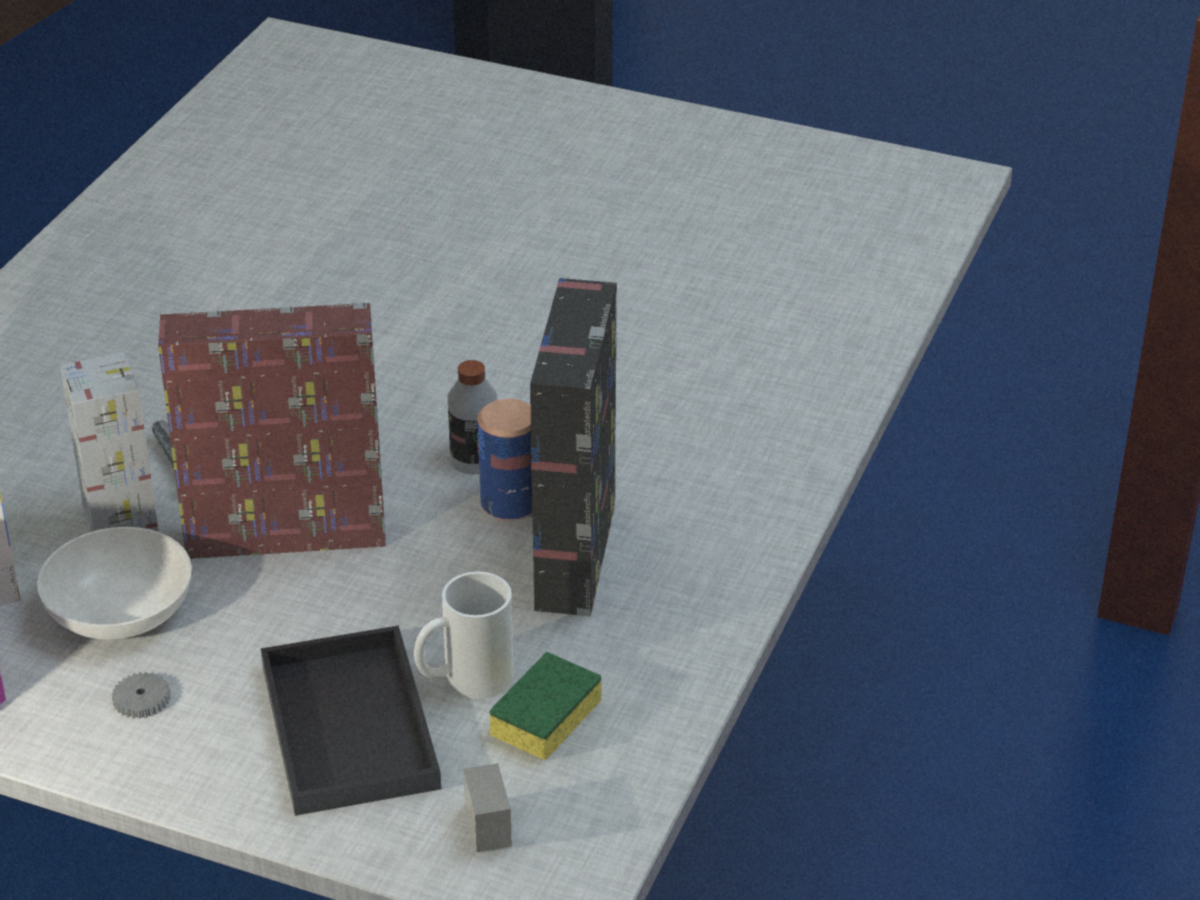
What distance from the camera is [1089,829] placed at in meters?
3.630

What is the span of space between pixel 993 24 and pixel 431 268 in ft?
9.170

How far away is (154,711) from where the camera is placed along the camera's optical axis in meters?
2.459

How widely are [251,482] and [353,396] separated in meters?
0.152

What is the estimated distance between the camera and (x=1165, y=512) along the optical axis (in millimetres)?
3819

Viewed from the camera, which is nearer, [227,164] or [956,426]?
[227,164]

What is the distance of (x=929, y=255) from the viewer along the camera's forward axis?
3.109 metres

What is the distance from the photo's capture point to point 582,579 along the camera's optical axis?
254.5 cm

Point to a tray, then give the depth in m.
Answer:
(349, 720), 2.450 m

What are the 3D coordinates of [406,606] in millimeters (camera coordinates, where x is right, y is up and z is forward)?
(-201, -163, 2588)

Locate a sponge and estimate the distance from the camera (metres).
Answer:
(545, 705), 2.422 metres

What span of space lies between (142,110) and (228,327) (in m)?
2.877

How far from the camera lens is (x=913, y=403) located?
4445 millimetres

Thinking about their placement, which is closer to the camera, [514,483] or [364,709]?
[364,709]

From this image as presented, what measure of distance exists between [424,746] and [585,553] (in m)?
0.264

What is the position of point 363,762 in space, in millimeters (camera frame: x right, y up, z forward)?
(-228, -302, 2404)

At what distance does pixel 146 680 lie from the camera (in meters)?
2.484

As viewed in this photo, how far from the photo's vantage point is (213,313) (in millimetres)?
2518
